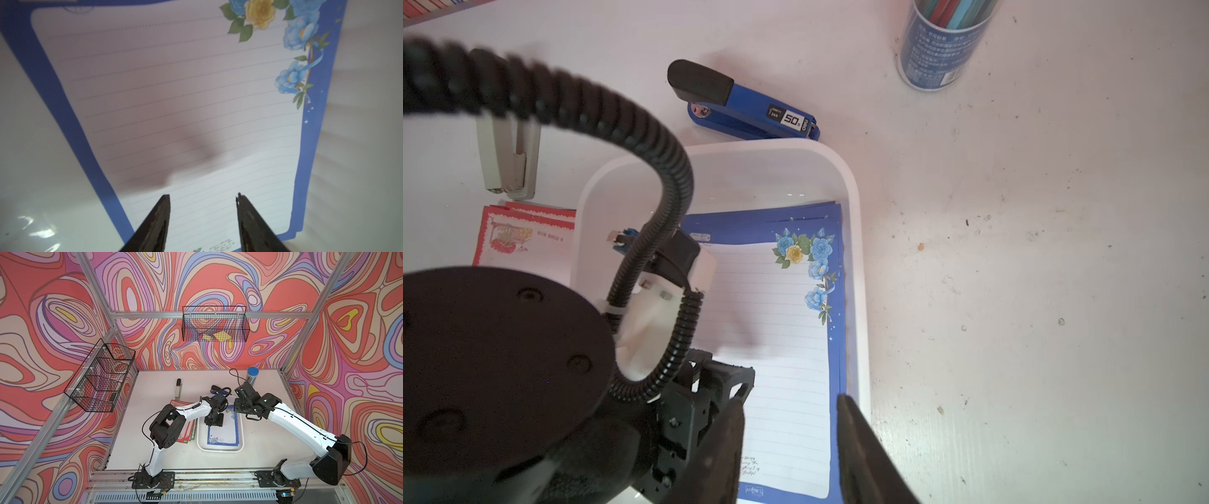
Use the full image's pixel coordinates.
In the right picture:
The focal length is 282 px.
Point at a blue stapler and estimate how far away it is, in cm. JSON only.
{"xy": [752, 115], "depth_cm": 27.3}
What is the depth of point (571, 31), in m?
0.38
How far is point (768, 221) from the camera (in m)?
0.30
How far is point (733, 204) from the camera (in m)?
0.30
